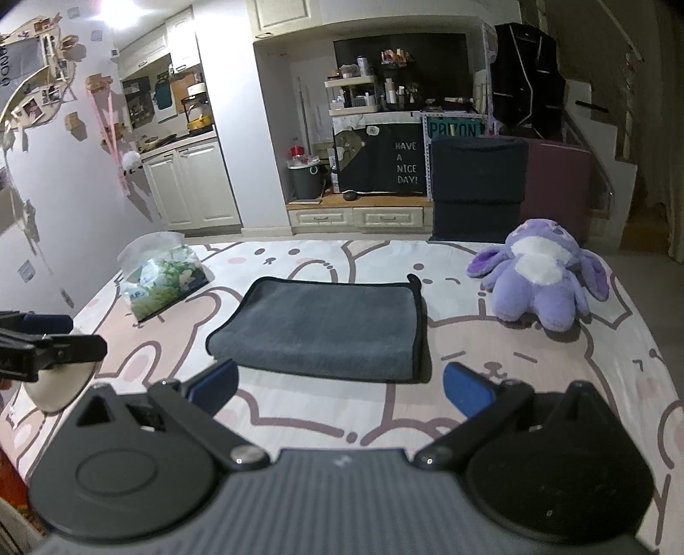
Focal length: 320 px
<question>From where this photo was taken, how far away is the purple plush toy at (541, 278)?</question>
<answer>0.386 metres.</answer>
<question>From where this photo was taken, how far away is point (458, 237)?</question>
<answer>1.234 metres.</answer>
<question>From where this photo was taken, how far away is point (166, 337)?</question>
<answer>0.496 metres.</answer>
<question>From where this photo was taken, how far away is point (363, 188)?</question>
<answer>2.164 metres.</answer>
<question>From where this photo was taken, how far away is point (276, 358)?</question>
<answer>0.406 metres.</answer>
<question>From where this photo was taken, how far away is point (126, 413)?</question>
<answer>0.066 metres.</answer>
